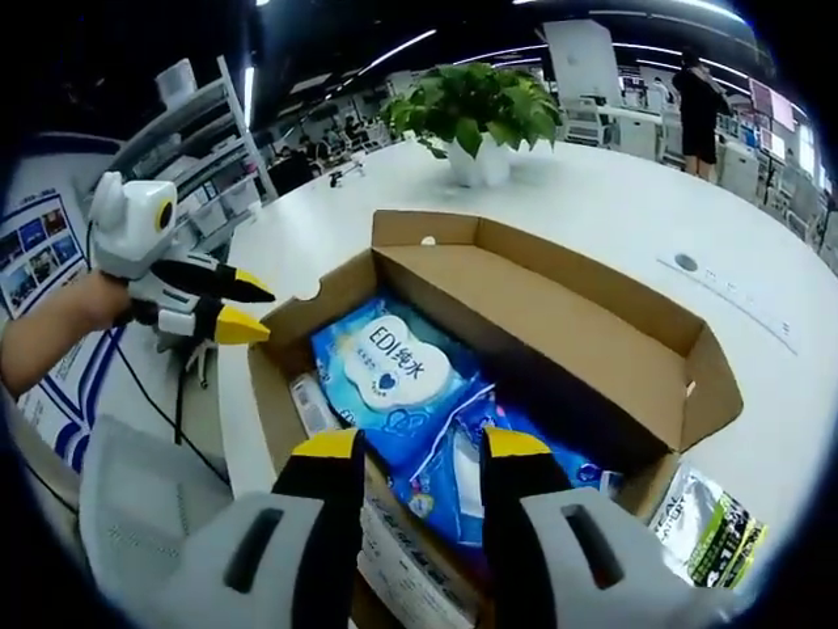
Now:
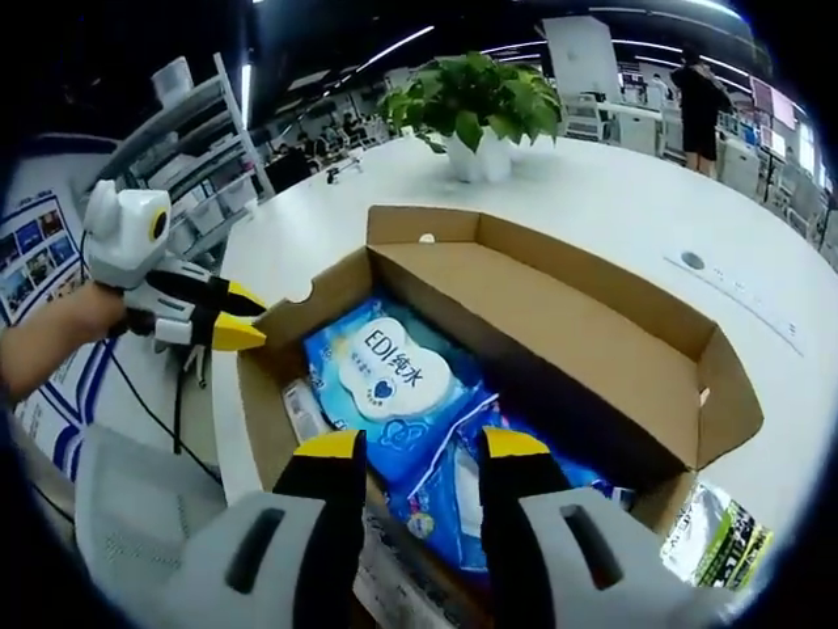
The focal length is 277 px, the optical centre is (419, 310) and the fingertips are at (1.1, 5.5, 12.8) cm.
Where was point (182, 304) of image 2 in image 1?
[186, 296]
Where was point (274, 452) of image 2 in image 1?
[283, 440]
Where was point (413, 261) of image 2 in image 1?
[415, 262]
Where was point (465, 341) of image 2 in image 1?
[464, 337]
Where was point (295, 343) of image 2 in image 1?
[302, 340]
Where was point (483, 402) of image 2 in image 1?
[479, 391]
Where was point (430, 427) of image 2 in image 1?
[430, 416]
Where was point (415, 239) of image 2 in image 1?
[417, 241]
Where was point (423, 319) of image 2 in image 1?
[425, 317]
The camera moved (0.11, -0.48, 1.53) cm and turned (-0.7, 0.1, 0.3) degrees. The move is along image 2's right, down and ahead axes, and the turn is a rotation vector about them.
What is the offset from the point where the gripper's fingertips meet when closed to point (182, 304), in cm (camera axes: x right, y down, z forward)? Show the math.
Same point in image 1: (186, 296)
Lens distortion: too large to triangulate
Depth ≈ 15.8 cm
Right of the camera ≈ -18.7 cm
Down from the camera ≈ -0.4 cm
From the fingertips = (right, down, depth) − fingertips = (-18.7, -0.4, 15.8) − (1.1, 5.5, 12.8) = (-19.8, -5.9, 3.0) cm
Would closing now pinch that exact spot? no
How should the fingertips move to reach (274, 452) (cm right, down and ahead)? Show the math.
Same point in image 1: (283, 440)
Lens distortion: too large to triangulate
Depth ≈ 14.2 cm
Right of the camera ≈ -9.3 cm
Down from the camera ≈ 9.2 cm
From the fingertips = (right, down, depth) − fingertips = (-9.3, 9.2, 14.2) − (1.1, 5.5, 12.8) = (-10.4, 3.7, 1.4) cm
Would closing now pinch that exact spot? no
